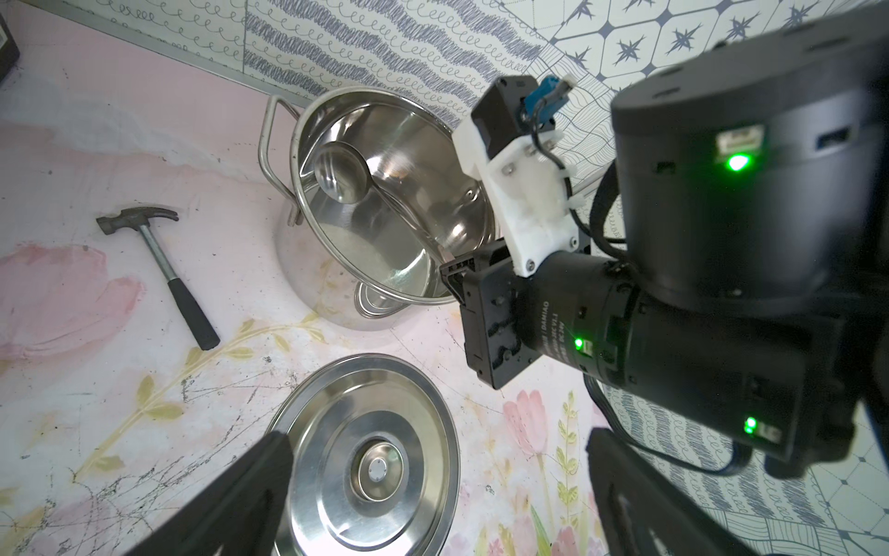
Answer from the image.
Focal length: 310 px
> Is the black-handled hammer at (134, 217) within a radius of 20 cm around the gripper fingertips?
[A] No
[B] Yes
A
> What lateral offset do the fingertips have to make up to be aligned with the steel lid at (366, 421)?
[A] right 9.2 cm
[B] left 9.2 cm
B
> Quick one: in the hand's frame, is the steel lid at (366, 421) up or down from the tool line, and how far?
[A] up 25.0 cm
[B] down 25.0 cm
B
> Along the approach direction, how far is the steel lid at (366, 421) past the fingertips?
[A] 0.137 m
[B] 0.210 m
B
